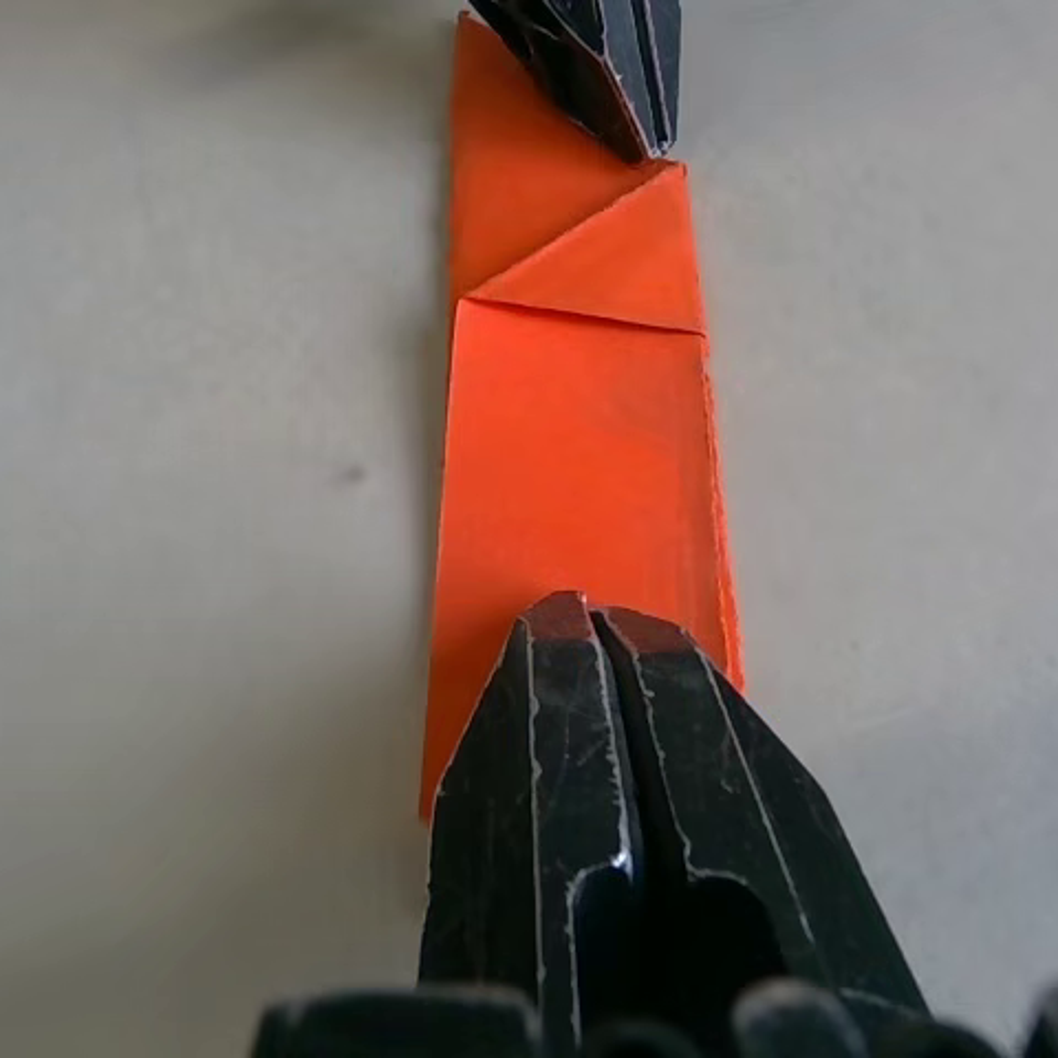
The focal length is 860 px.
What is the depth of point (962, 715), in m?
0.10
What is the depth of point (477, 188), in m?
0.14
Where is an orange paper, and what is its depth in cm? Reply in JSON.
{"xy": [580, 428], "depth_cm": 11.6}
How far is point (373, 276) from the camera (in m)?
0.13
